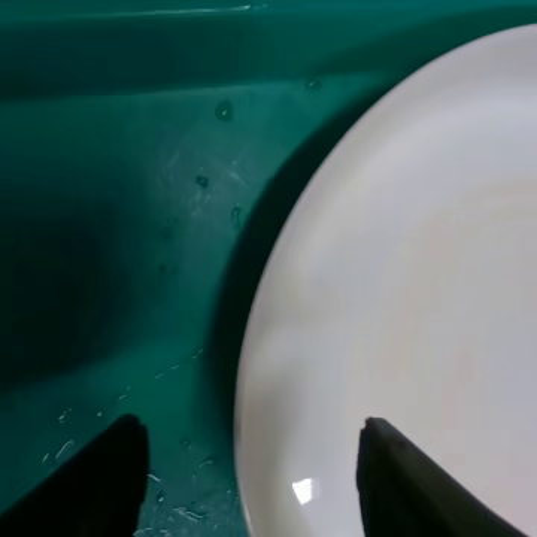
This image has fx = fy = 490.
After a 10 cm push forward along its pointing axis, is the end effector still shy of the smeared white plate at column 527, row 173? Return a boolean.

false

Tell me how to nudge the arm so it's aiming right at the smeared white plate. Reply in plain English.

That's 8.3 cm right and 3.4 cm up.

